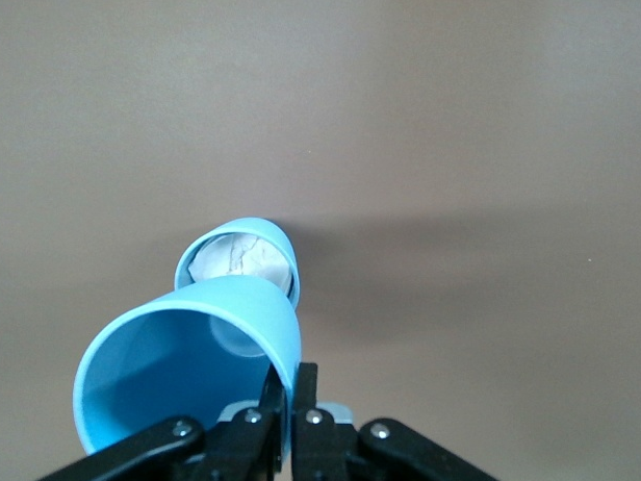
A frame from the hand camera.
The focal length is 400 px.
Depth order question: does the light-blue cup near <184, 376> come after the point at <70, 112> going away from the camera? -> nope
